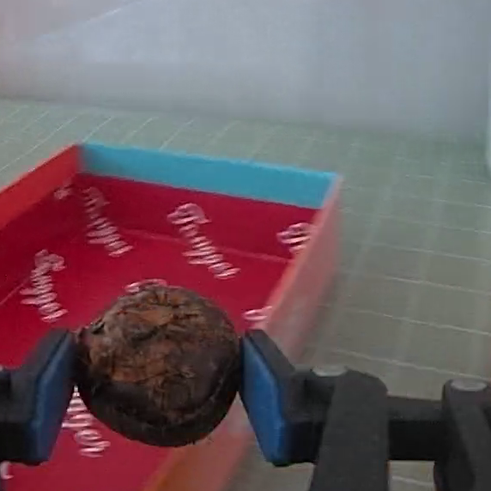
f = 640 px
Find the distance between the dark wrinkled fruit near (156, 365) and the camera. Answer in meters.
roughly 0.110 m
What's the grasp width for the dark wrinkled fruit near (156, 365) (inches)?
roughly 1.2 in
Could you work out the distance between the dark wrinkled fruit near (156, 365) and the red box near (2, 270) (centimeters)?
roughly 25.2 cm
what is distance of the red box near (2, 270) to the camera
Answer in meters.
roughly 0.347 m
